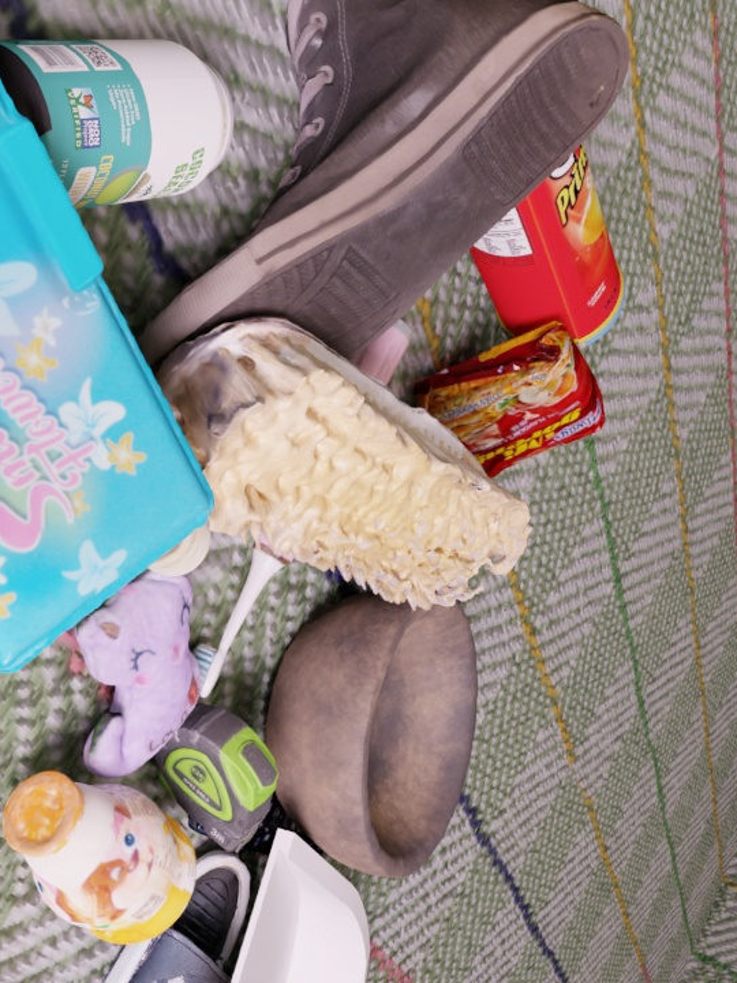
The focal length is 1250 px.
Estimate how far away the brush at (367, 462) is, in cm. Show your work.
Edge pixels: (170, 355), (500, 574)
Physical span across the line of sight ~ 18.0 cm
Apparent span = sqrt((500 - 170)**2 + (574 - 355)**2) = 396 px
Depth = focal length * physical span / apparent span = 1250 * 18.0 / 396 = 56.8 cm
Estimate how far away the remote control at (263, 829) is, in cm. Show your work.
Edge pixels: (188, 820), (325, 854)
Physical span across the line of sight ~ 8.1 cm
Apparent span = sqrt((325 - 188)**2 + (854 - 820)**2) = 141 px
Depth = focal length * physical span / apparent span = 1250 * 8.1 / 141 = 71.8 cm
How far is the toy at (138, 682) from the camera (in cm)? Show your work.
Edge pixels: (130, 582), (147, 762)
Physical span across the line of sight ~ 8.1 cm
Apparent span = sqrt((147 - 130)**2 + (762 - 582)**2) = 181 px
Depth = focal length * physical span / apparent span = 1250 * 8.1 / 181 = 55.9 cm
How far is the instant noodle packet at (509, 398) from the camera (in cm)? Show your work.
Edge pixels: (419, 406), (572, 336)
Physical span across the line of sight ~ 10.3 cm
Apparent span = sqrt((572 - 419)**2 + (406 - 336)**2) = 168 px
Depth = focal length * physical span / apparent span = 1250 * 10.3 / 168 = 76.6 cm
